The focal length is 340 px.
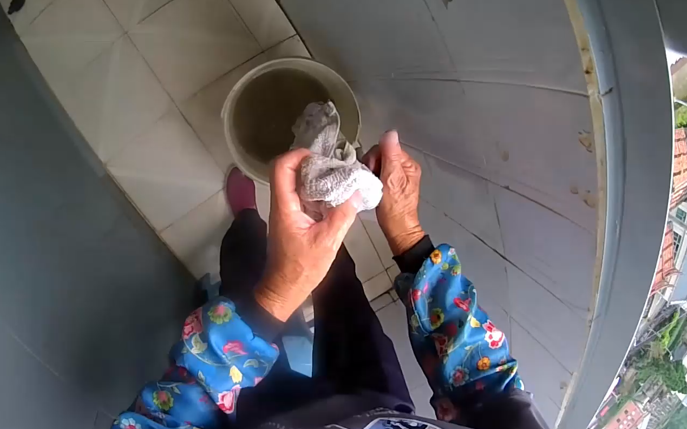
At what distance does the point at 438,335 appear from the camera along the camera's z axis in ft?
1.15

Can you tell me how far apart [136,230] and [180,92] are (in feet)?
1.37

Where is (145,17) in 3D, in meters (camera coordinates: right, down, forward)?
(-0.514, -0.580, 0.695)

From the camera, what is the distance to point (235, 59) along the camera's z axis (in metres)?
0.83

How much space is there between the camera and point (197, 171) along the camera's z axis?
938 mm

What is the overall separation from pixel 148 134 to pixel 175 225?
1.003 ft

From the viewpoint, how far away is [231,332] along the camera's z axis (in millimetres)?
257

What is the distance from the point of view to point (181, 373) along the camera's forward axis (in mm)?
257

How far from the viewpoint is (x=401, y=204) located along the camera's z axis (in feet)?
1.24

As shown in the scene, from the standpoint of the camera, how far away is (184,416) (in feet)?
0.78

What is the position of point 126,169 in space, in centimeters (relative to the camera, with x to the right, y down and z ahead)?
(-63.9, -15.5, 84.8)

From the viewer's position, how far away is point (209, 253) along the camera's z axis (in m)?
1.02

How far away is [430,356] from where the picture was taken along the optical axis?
36.0 centimetres

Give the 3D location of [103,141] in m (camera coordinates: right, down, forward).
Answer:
(-0.690, -0.245, 0.787)
